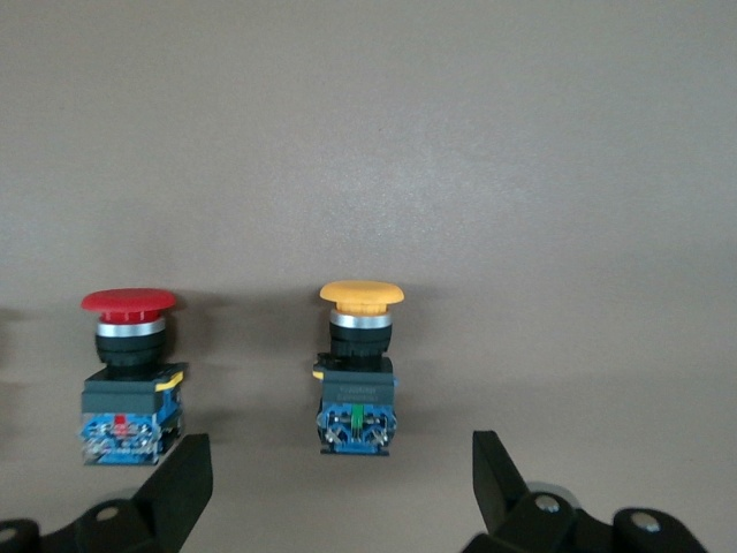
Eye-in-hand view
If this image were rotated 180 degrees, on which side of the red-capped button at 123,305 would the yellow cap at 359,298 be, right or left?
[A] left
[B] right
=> A
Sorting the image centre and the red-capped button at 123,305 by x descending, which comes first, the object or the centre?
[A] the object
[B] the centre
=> B
